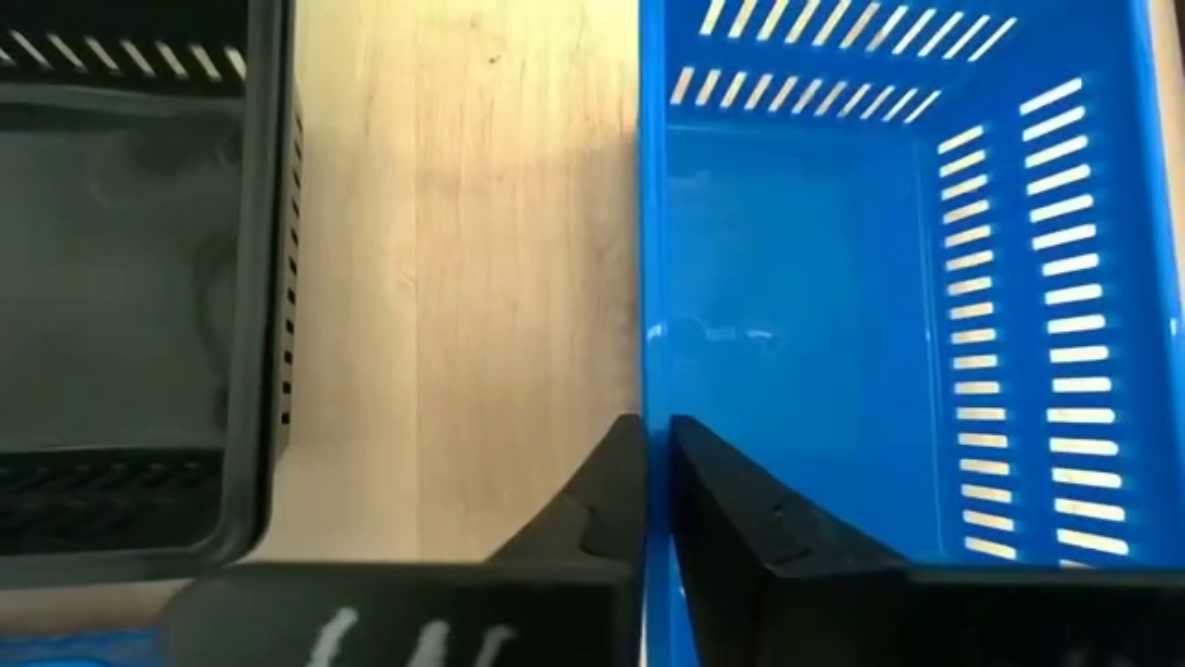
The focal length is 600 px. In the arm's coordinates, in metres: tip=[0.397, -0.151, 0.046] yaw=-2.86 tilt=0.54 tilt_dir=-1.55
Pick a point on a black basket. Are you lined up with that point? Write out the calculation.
Black basket: pixel (150, 117)
Going straight down, the gripper lands at: (612, 436)
Gap right in the picture: about -0.111 m
Gap up in the picture: about 0.073 m
Picture right, in the arm's axes = (cos(yaw), sin(yaw)) = (cos(-2.86), sin(-2.86)) = (-0.961, -0.278)
Picture up, in the arm's axes = (-sin(yaw), cos(yaw)) = (0.278, -0.961)
Move = gap right * picture right + gap up * picture up = -0.111 * (-0.961, -0.278) + 0.073 * (0.278, -0.961) = (0.127, -0.039) m
Target = tip + move = (0.397, -0.151) + (0.127, -0.039) = (0.524, -0.190) m
Distance to move = sqrt(0.127^2 + (-0.039)^2) = 0.133 m
Lined up (within 0.02 m)? 0.133 >= 0.02, so no
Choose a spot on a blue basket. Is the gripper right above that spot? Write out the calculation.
Blue basket: pixel (911, 299)
Going straight down, the gripper lands at: (612, 436)
Gap right in the picture: about 0.083 m
Gap up in the picture: about 0.038 m
Picture right, in the arm's axes = (cos(yaw), sin(yaw)) = (cos(-2.86), sin(-2.86)) = (-0.961, -0.278)
Picture up, in the arm's axes = (-sin(yaw), cos(yaw)) = (0.278, -0.961)
Move = gap right * picture right + gap up * picture up = 0.083 * (-0.961, -0.278) + 0.038 * (0.278, -0.961) = (-0.069, -0.060) m
Target = tip + move = (0.397, -0.151) + (-0.069, -0.060) = (0.328, -0.211) m
Distance to move = sqrt((-0.069)^2 + (-0.060)^2) = 0.091 m
Lined up (within 0.02 m)? 0.091 >= 0.02, so no
